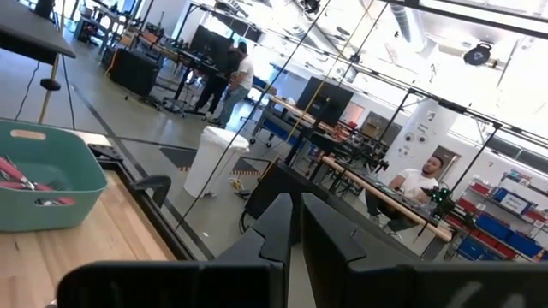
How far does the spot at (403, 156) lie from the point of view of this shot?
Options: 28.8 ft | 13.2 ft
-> 13.2 ft
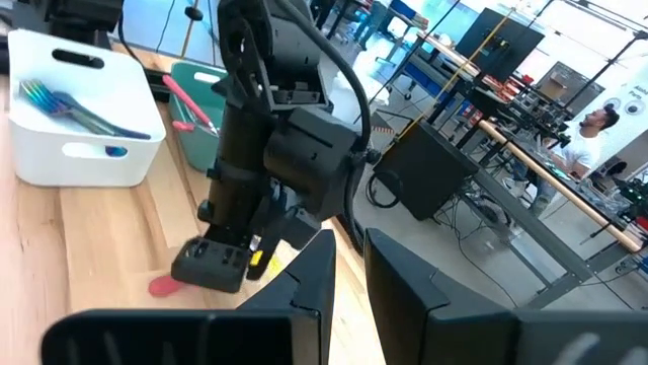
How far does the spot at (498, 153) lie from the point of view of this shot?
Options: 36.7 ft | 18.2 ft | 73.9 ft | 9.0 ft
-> 9.0 ft
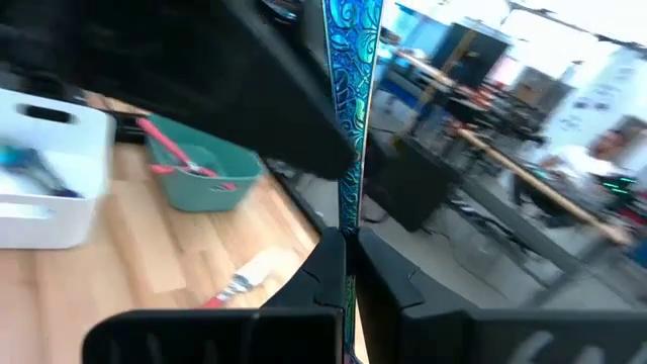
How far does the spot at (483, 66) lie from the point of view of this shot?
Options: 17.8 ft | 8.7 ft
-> 8.7 ft
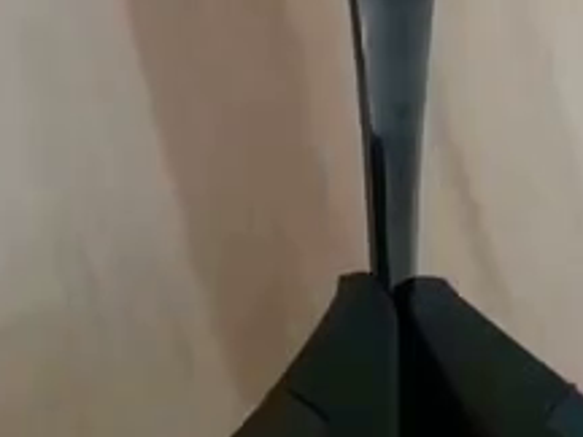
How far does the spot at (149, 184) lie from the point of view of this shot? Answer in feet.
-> 0.5 ft.
